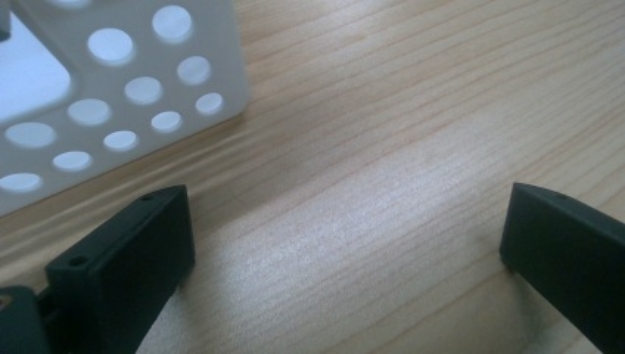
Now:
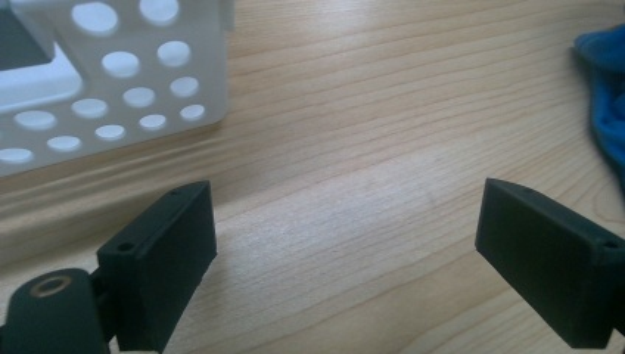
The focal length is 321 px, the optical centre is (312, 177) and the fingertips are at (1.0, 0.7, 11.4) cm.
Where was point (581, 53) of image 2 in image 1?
out of view
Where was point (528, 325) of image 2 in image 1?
out of view
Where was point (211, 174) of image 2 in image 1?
[242, 174]
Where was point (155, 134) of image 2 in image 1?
[173, 137]
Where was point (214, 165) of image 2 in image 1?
[244, 163]
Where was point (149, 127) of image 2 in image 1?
[164, 129]
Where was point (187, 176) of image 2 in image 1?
[214, 180]
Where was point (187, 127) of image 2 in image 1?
[208, 124]
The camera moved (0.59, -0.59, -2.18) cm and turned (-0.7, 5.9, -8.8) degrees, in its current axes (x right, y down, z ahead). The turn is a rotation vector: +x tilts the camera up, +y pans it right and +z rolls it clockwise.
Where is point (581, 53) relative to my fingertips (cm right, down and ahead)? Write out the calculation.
Match in image 1: out of view, so can't triangulate
Depth ≈ 18.5 cm
Right of the camera = (x − centre x) × depth / focal length = (581 − 312) × 18.5 / 321 = 15.5 cm
Down from the camera = (y − centre y) × depth / focal length = (53 − 177) × 18.5 / 321 = -7.1 cm
From the fingertips = (right, down, depth) − fingertips = (15.5, -7.1, 18.5) − (1.0, 0.7, 11.4) = (14.5, -7.8, 7.1) cm
If I closed now, would that point be between the fingertips? no
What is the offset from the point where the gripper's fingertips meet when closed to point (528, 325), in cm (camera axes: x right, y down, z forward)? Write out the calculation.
Match in image 1: out of view, so can't triangulate
Depth ≈ 12.1 cm
Right of the camera = (x − centre x) × depth / focal length = (528 − 312) × 12.1 / 321 = 8.1 cm
Down from the camera = (y − centre y) × depth / focal length = (325 − 177) × 12.1 / 321 = 5.6 cm
From the fingertips = (right, down, depth) − fingertips = (8.1, 5.6, 12.1) − (1.0, 0.7, 11.4) = (7.1, 4.9, 0.7) cm
If I closed now, would that point be between the fingertips? no
